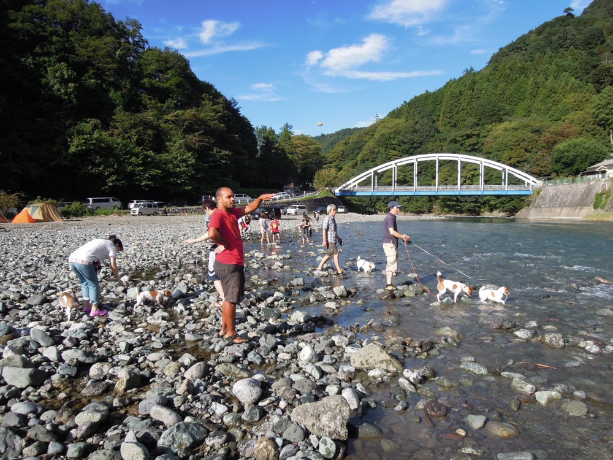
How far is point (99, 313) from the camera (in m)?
6.070
